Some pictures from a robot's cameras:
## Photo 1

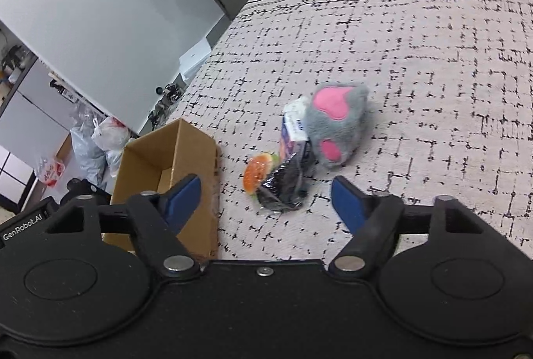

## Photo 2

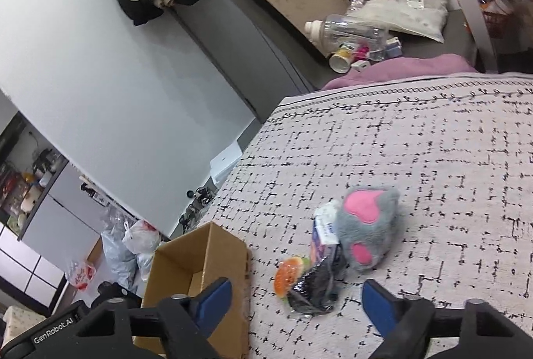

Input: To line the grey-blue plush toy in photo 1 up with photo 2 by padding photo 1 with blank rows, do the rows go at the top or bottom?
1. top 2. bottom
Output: 1
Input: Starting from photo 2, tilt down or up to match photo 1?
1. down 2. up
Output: 1
